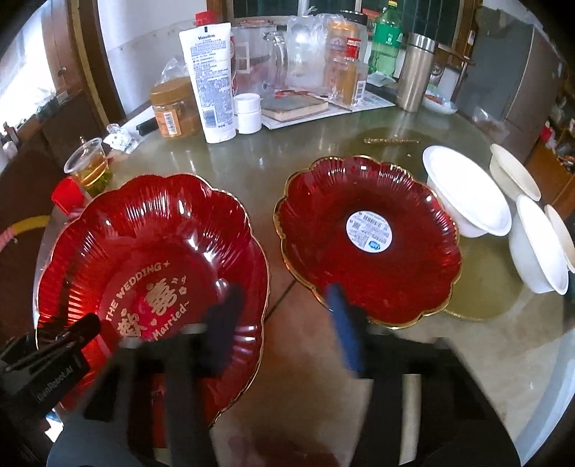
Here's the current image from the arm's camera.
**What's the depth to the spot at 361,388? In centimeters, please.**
13.4 centimeters from the camera.

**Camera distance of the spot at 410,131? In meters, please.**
Close to 0.314 meters.

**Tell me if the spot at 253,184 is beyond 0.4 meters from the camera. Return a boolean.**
false

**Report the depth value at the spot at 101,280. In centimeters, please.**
14.1 centimeters.

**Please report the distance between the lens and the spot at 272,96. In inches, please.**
Looks like 12.4 inches.

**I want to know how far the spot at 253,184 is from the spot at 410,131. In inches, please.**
About 11.6 inches apart.

